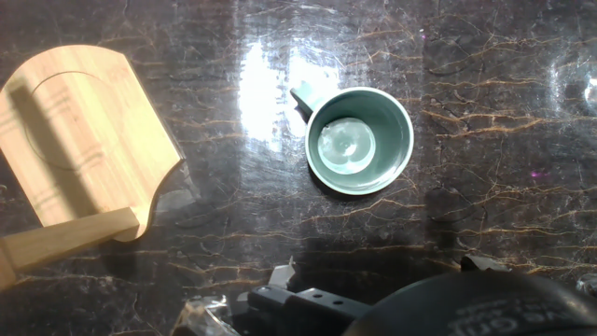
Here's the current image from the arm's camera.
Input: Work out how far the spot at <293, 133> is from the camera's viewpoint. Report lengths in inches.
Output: Around 16.7 inches.
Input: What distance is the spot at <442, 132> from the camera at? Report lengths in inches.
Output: Around 16.6 inches.
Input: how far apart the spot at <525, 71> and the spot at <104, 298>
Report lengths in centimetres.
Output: Around 47.8 centimetres.
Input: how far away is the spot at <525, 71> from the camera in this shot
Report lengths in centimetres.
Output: Around 42.0 centimetres.
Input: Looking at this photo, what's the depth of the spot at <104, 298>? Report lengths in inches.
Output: Around 16.8 inches.
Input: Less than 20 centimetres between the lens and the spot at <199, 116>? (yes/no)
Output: No.
